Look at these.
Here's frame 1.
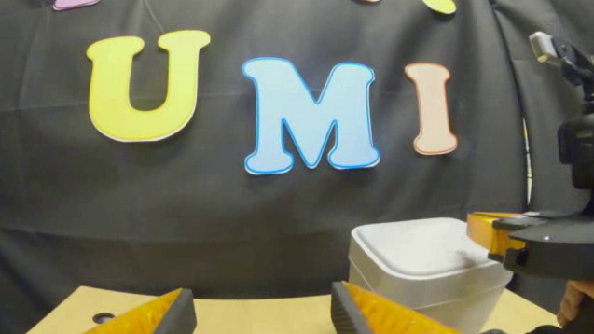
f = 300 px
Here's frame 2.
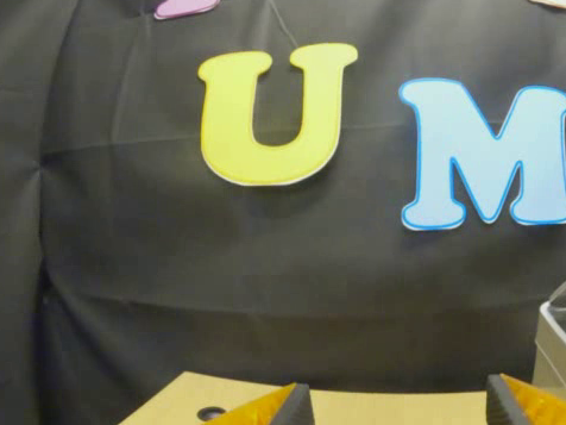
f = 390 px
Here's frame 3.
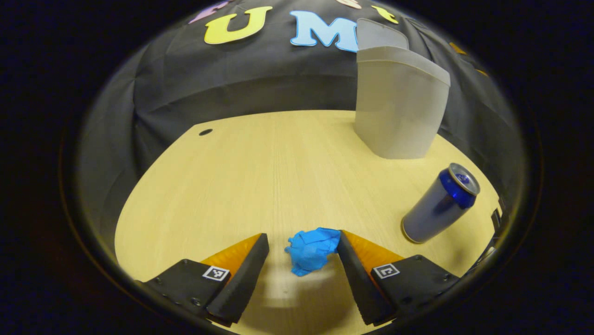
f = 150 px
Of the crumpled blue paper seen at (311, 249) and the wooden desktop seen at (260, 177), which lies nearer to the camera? The crumpled blue paper
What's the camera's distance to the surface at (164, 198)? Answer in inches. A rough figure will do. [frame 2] Around 34 in
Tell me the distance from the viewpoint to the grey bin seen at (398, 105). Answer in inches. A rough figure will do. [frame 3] Around 8 in
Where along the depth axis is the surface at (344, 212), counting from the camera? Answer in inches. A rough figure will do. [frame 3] Around 8 in
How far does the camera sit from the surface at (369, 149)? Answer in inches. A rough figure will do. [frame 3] Around 13 in
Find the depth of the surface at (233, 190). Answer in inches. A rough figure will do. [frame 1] Around 29 in
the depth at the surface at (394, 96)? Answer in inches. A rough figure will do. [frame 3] Around 8 in
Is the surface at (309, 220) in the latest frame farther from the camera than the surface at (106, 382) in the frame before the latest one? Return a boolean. False
